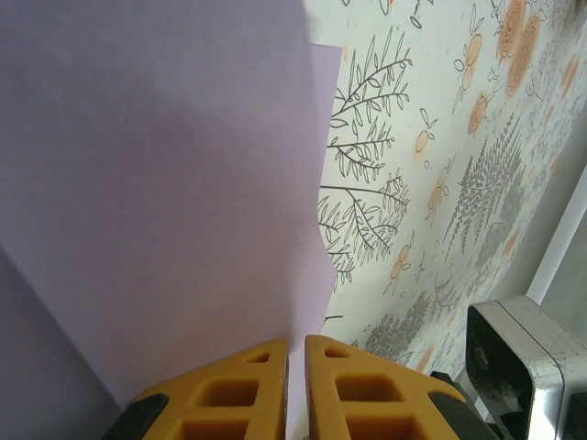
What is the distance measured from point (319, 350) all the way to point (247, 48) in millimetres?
64

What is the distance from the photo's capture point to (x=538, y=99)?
0.856ft

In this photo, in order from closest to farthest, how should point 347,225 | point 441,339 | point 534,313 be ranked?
point 347,225
point 534,313
point 441,339

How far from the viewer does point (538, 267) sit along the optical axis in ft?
2.126

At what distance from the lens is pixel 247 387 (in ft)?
0.233

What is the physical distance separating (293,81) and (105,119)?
0.037 meters

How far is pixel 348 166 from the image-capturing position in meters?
0.097

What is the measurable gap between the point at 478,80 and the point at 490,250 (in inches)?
9.91

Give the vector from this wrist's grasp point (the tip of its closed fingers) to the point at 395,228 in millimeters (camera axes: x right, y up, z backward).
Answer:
(39, 32, -46)

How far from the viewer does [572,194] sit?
617mm

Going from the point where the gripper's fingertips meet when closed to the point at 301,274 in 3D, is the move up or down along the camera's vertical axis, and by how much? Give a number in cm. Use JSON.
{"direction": "up", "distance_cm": 2.1}

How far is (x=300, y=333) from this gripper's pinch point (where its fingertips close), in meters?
0.006

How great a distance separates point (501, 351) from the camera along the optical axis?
12.7cm

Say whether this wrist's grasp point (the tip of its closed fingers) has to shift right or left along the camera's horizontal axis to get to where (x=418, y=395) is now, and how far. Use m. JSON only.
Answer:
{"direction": "right", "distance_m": 0.020}

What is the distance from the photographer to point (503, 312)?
5.38 inches

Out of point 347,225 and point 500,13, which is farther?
point 500,13

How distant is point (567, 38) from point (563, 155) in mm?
405

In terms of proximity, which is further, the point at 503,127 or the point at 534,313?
the point at 503,127

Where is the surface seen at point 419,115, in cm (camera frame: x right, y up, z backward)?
(4.3, 3.5, -11.9)

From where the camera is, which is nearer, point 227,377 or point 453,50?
point 227,377

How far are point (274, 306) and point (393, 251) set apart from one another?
0.077m

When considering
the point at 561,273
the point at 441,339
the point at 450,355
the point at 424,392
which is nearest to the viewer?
the point at 424,392

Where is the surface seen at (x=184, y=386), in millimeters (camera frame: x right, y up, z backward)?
(-20, -31, -67)

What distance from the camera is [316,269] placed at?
0.103 metres

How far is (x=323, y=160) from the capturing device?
8.8cm

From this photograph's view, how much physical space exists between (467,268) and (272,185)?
26.5 centimetres

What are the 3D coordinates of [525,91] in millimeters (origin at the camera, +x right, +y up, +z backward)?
(144, 79, -219)
